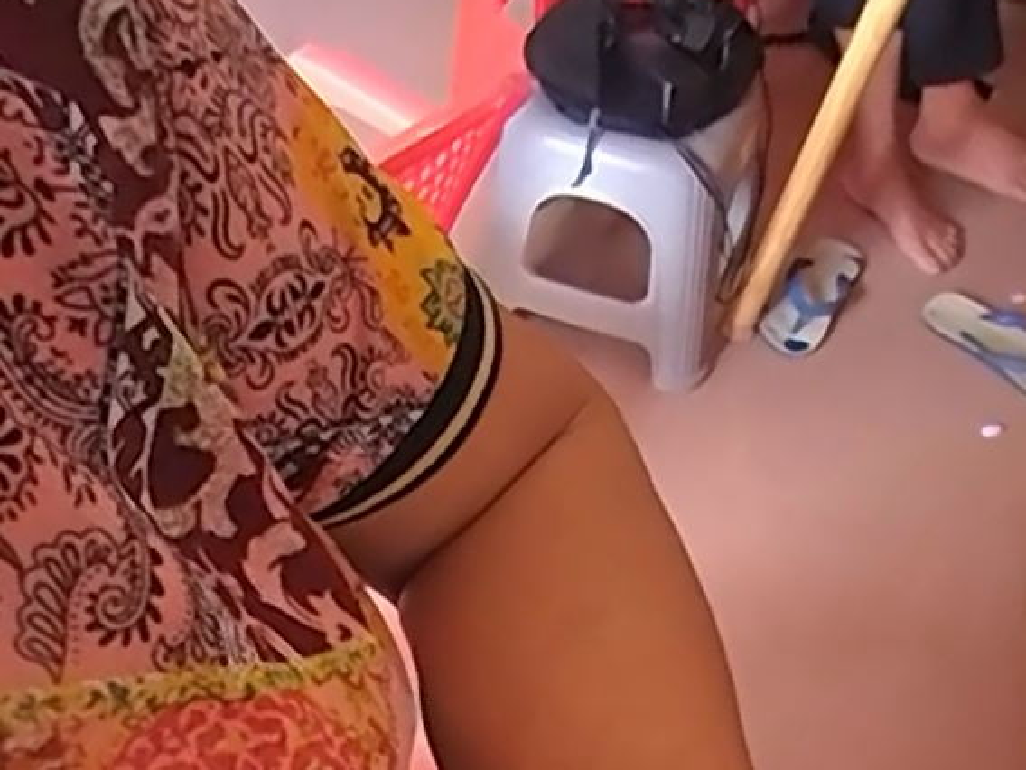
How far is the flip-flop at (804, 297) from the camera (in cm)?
162.2
